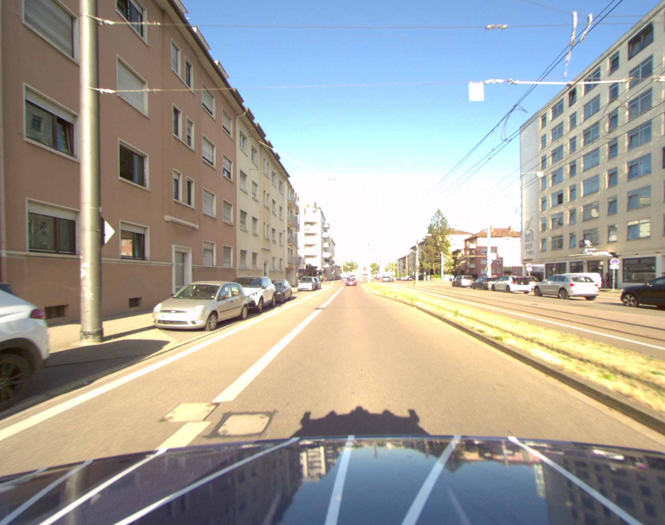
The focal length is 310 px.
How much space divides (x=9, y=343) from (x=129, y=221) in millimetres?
10003

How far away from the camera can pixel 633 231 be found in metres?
28.5

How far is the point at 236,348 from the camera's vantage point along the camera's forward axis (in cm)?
765

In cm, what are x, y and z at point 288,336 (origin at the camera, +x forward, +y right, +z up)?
(901, -123, -215)

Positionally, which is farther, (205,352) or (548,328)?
(548,328)

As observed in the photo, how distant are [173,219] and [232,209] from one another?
7798mm

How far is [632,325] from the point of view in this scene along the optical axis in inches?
375

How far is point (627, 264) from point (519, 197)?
2122 cm

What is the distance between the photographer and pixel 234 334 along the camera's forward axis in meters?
9.77

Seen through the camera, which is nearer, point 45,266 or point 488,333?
point 488,333

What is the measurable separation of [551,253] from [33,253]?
4794 cm

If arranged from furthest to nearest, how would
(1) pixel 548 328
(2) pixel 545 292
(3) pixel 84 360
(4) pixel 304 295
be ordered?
(4) pixel 304 295
(2) pixel 545 292
(1) pixel 548 328
(3) pixel 84 360

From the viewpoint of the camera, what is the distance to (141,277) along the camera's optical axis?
44.2 ft

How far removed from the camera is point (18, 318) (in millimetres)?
4424

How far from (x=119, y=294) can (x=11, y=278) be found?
12.2 ft

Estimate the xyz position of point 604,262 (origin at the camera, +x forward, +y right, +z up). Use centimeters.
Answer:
(3144, 2880, -7)

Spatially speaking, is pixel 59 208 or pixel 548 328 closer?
pixel 548 328

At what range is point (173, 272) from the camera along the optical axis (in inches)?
616

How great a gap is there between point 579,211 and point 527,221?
11635mm

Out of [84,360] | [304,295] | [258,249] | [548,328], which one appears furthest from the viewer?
[258,249]

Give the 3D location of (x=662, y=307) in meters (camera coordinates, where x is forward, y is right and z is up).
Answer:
(12.86, 14.62, -2.00)

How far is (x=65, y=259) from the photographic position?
1032 centimetres

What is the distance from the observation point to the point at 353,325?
10252 mm
